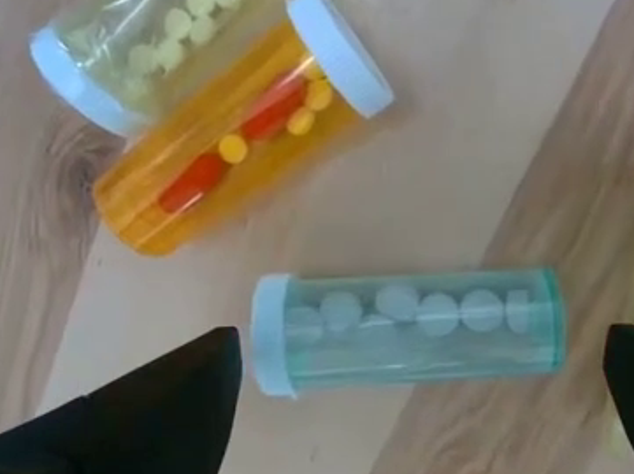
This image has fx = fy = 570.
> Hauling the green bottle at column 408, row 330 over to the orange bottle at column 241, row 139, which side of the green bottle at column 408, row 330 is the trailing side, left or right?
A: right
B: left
A
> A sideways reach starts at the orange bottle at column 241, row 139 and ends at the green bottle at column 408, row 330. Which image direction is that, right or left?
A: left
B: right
B
